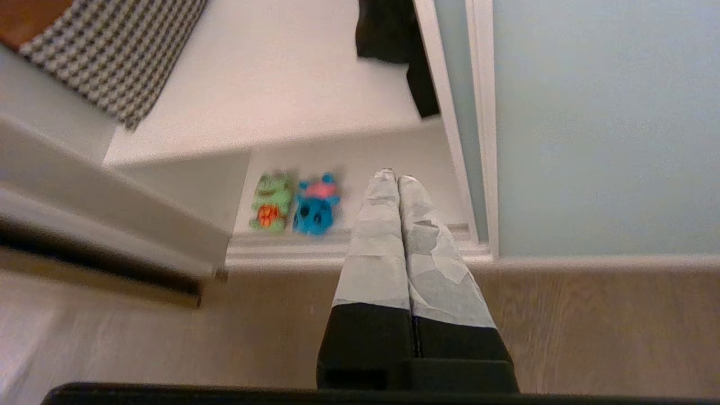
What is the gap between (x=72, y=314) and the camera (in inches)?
53.48

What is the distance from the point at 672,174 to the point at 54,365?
1.860m

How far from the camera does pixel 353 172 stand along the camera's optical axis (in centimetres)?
112.2

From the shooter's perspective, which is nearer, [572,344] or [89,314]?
[572,344]

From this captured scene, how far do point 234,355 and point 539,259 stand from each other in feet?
2.987

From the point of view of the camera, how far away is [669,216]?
622 mm

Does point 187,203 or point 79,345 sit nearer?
point 187,203

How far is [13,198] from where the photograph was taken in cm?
67.4

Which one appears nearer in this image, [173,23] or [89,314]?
[173,23]

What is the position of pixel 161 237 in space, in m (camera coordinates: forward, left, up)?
(0.935, 0.522, -0.082)

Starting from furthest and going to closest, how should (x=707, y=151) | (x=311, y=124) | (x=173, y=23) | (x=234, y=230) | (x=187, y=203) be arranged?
(x=234, y=230)
(x=187, y=203)
(x=173, y=23)
(x=311, y=124)
(x=707, y=151)

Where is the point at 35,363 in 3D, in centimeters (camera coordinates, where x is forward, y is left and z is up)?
(132.8, 121.3, -58.8)

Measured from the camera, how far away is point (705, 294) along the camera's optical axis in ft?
2.704

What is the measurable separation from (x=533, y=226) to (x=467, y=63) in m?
0.429

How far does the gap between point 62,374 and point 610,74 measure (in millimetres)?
1762

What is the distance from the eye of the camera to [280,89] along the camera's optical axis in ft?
2.260

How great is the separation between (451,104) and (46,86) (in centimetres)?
76.2

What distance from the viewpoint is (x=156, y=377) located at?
44.94 inches

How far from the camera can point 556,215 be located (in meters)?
0.646

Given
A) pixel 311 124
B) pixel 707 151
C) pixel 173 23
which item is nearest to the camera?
pixel 707 151

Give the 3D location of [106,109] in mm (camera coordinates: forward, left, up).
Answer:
(733, 525, 200)

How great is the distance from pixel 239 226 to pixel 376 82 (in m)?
0.754

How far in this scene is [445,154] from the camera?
1.037 meters
